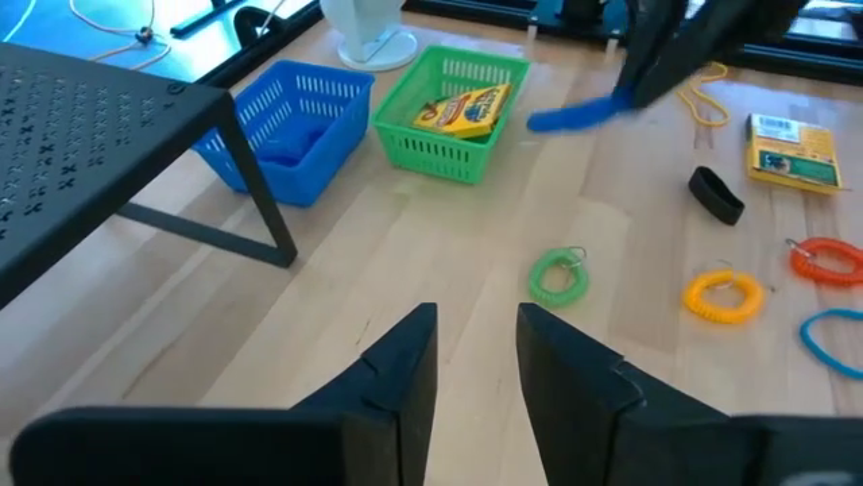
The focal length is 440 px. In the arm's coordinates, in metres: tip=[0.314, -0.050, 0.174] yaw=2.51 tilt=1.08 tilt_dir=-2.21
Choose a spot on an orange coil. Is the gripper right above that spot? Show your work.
Orange coil: at (840, 251)
Where the gripper would land: below the picture
Error right in the picture: about 0.319 m
Error up in the picture: about 0.172 m
Picture right, in the arm's axes = (cos(yaw), sin(yaw)) = (cos(2.51), sin(2.51)) = (-0.807, 0.590)
Picture up, in the arm's axes = (-sin(yaw), cos(yaw)) = (-0.590, -0.807)
Move = error right * picture right + error up * picture up = 0.319 * (-0.807, 0.590) + 0.172 * (-0.590, -0.807) = (-0.359, 0.049) m
Goal = tip + move = (0.314, -0.050) + (-0.359, 0.049) = (-0.045, -0.001) m
Length of the move = sqrt((-0.359)^2 + 0.049^2) = 0.362 m
Lined up (within 0.02 m)? 0.362 >= 0.02, so no
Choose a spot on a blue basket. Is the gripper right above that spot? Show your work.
Blue basket: at (304, 103)
Where the gripper would land: below the picture
Error right in the picture: about -0.151 m
Error up in the picture: about 0.375 m
Picture right, in the arm's axes = (cos(yaw), sin(yaw)) = (cos(2.51), sin(2.51)) = (-0.807, 0.590)
Picture up, in the arm's axes = (-sin(yaw), cos(yaw)) = (-0.590, -0.807)
Move = error right * picture right + error up * picture up = -0.151 * (-0.807, 0.590) + 0.375 * (-0.590, -0.807) = (-0.099, -0.392) m
Goal = tip + move = (0.314, -0.050) + (-0.099, -0.392) = (0.215, -0.442) m
Length of the move = sqrt((-0.099)^2 + (-0.392)^2) = 0.404 m
Lined up (within 0.02 m)? 0.404 >= 0.02, so no
